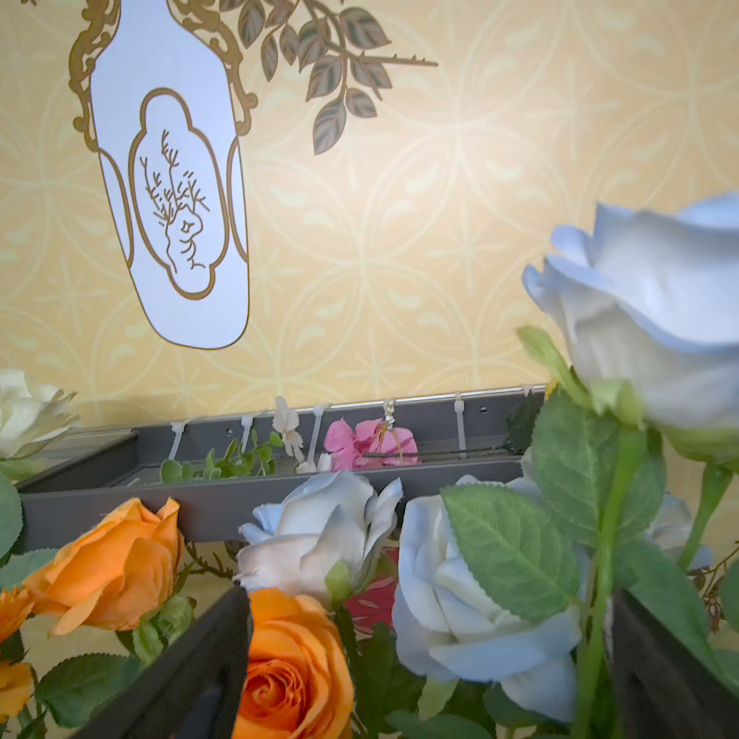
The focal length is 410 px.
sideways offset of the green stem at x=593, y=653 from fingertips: right by 3 centimeters
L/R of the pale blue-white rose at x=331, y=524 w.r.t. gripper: left
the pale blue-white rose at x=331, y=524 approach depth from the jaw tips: 7 centimeters
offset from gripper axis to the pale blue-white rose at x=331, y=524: left by 4 centimeters / down by 4 centimeters
